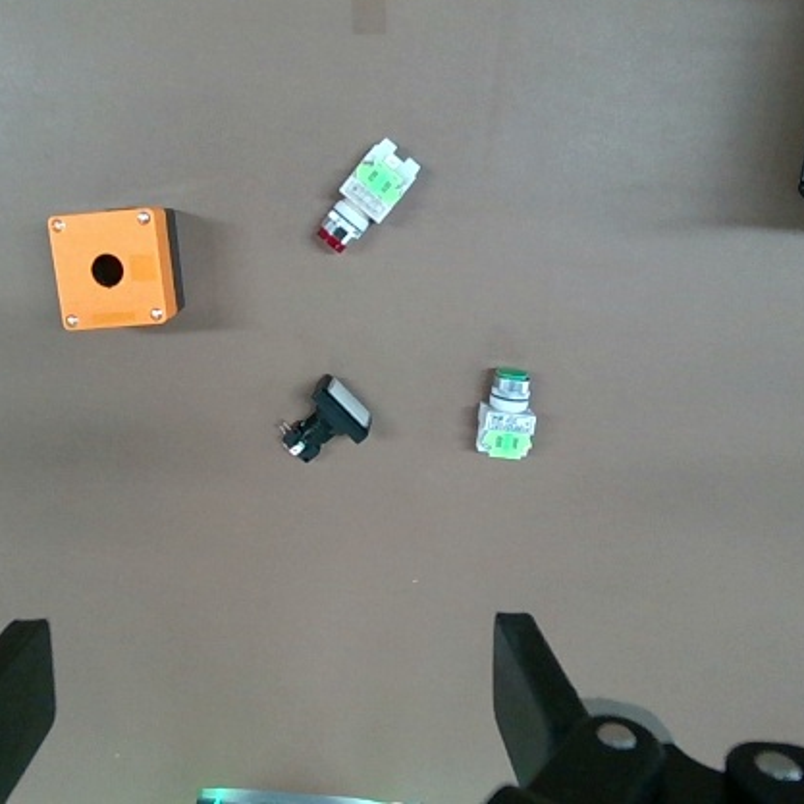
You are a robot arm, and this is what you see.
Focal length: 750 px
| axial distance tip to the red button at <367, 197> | 37 centimetres |
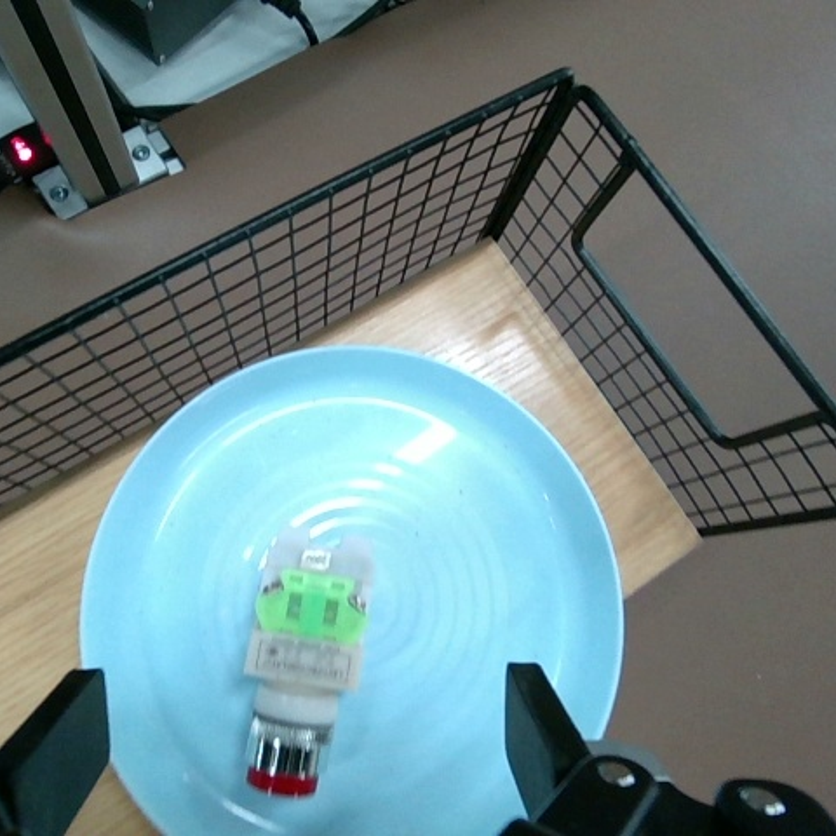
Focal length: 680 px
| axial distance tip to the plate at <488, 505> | 10 centimetres |
